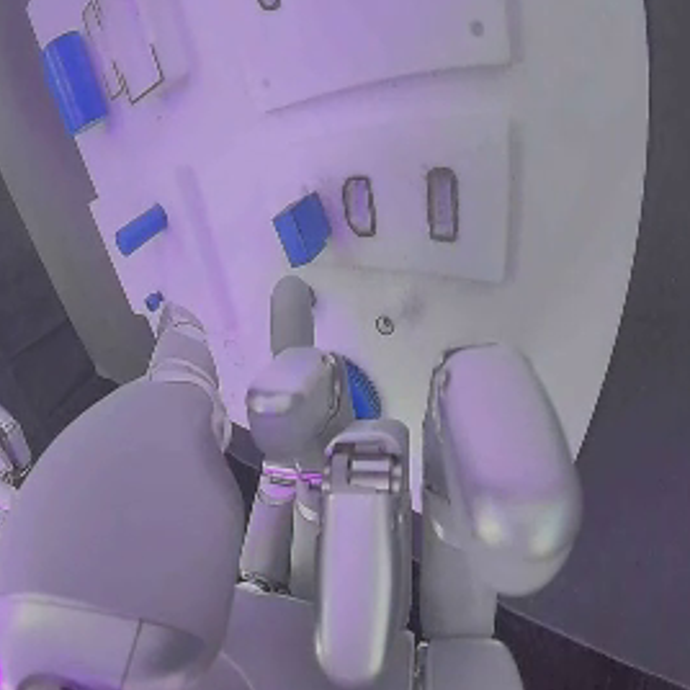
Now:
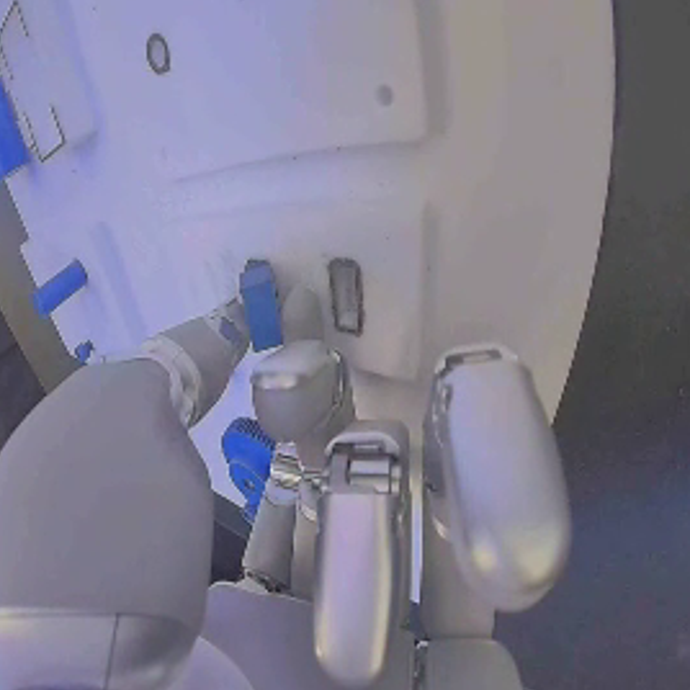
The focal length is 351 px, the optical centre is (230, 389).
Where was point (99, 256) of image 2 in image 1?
[182, 196]
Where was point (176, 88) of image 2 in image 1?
[284, 24]
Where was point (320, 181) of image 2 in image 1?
[417, 104]
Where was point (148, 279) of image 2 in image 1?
[234, 216]
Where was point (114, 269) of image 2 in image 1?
[195, 211]
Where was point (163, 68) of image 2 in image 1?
[273, 5]
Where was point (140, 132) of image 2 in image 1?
[241, 68]
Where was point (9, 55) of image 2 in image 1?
[102, 3]
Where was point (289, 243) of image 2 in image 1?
[389, 159]
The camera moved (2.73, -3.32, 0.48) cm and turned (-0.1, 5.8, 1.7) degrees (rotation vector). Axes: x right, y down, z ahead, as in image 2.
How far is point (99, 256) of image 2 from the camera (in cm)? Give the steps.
Match in image 1: (182, 196)
Lens distortion: too large to triangulate
Depth by eye ≈ 20.4 cm
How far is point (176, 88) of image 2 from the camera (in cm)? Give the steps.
Match in image 1: (284, 24)
Lens distortion: too large to triangulate
Depth by eye ≈ 11.3 cm
